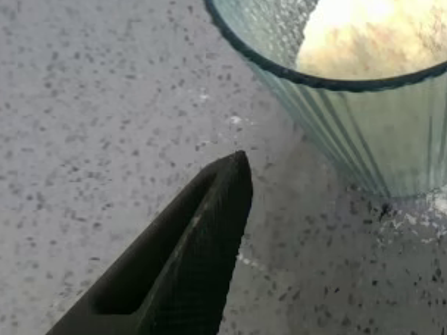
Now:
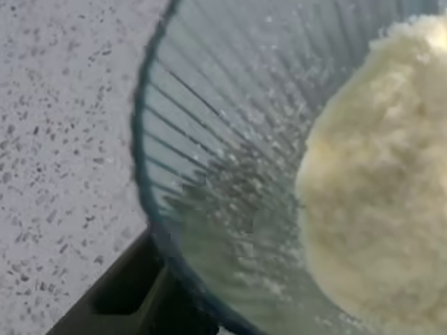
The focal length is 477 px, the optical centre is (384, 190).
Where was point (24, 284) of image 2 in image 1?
[75, 175]
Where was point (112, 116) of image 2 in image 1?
[141, 44]
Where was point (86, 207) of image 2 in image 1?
[122, 115]
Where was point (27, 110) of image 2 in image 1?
[68, 42]
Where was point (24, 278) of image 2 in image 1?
[74, 170]
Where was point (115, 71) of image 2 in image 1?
[141, 8]
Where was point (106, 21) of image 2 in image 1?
out of view
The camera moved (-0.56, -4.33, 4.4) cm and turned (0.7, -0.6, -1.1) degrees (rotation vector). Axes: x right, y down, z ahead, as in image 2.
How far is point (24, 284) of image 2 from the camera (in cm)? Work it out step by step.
Same point in image 1: (75, 175)
Lens distortion: too large to triangulate
Estimated depth ≈ 18.1 cm
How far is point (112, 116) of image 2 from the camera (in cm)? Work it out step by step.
Same point in image 1: (141, 44)
Lens distortion: small
With the camera's turn undone = (141, 44) rotated by (-0.7, 0.6, 1.1) degrees = (151, 47)
Shift in y = 47 - 116 = -69 px
Pixels from centre = 47 - 190 = -143 px
Depth = (focal length × move down - pixels from centre × move ahead) / shift = (477 × (-4.33) - (-143) × 4.4) / (-69) = (-2065.41 - (-629.2)) / (-69) = -1436.21 / (-69) = 20.8 cm
